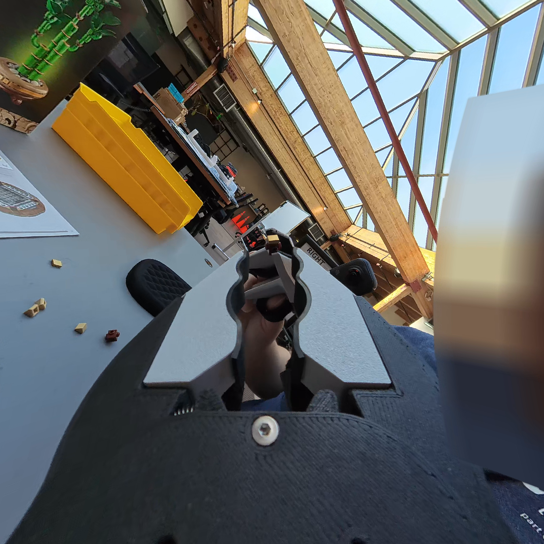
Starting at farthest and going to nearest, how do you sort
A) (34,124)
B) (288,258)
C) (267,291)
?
(34,124) > (267,291) > (288,258)

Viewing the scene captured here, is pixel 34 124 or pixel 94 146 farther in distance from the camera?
pixel 94 146

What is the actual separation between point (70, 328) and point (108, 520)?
24.6 centimetres

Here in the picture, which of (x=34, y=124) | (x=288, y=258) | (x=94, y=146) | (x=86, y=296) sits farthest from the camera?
(x=94, y=146)

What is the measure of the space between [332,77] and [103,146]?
4.749 m

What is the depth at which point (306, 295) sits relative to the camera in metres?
0.096

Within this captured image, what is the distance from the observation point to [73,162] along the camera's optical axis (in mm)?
420

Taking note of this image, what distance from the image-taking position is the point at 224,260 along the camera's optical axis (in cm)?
404.3

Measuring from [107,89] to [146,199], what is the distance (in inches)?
74.95

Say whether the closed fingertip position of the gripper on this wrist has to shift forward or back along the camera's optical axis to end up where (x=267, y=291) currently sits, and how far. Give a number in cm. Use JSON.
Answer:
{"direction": "forward", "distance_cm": 5.6}

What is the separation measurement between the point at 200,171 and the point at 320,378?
1.803 metres

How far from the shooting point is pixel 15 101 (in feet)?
1.011

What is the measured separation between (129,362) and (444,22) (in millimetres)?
6830

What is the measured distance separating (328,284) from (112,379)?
83mm

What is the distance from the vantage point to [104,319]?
259 millimetres

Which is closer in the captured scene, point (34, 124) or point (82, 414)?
point (82, 414)

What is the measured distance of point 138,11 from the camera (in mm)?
323

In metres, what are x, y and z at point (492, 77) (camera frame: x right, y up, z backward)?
(3.812, 3.362, -3.940)

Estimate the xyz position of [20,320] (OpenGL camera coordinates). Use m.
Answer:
(-0.208, -0.040, -0.189)

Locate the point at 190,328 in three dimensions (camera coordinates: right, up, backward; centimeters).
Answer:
(-2.9, -2.0, -8.0)

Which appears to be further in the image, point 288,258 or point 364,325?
point 288,258

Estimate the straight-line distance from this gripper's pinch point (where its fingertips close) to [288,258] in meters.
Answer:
0.025

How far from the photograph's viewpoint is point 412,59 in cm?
488.9

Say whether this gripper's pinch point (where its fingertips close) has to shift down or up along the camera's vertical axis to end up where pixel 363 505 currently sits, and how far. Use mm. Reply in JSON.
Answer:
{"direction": "down", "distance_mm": 56}

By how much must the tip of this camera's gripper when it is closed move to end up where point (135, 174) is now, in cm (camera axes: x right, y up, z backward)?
(-28.5, 18.9, -32.4)

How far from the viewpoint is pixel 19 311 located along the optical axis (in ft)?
0.631

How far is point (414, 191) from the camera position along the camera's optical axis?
189.36 inches
